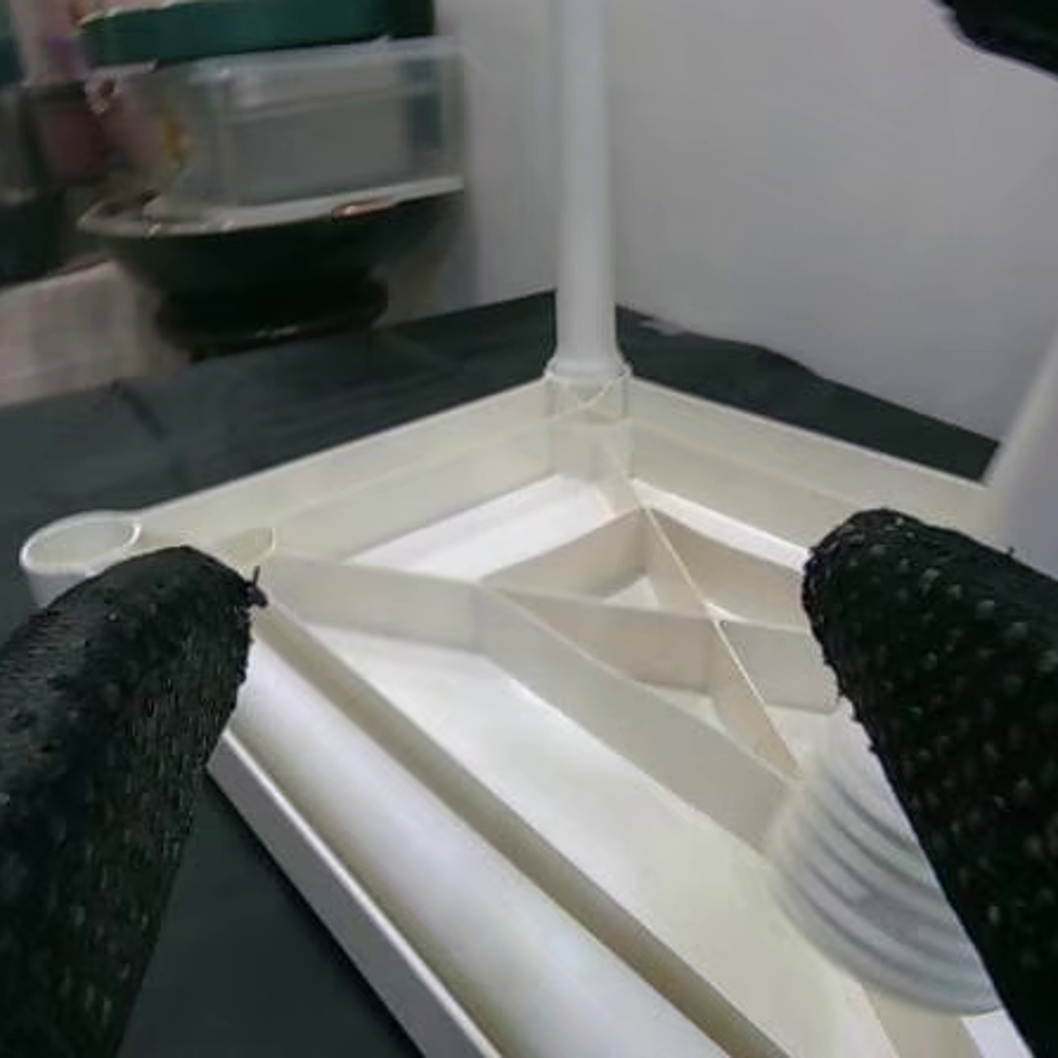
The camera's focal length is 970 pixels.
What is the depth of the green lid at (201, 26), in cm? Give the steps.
Real span ≈ 28.3 cm
Endpoints: (86, 40), (385, 6)
Span in the image = √((385 − 86)² + (40 − 6)²) = 301 px
Distance = focal length × real span / span in the image = 970 × 28.3 / 301 = 91.2 cm
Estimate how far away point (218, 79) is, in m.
0.864
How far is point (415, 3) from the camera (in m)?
0.944
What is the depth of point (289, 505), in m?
0.482
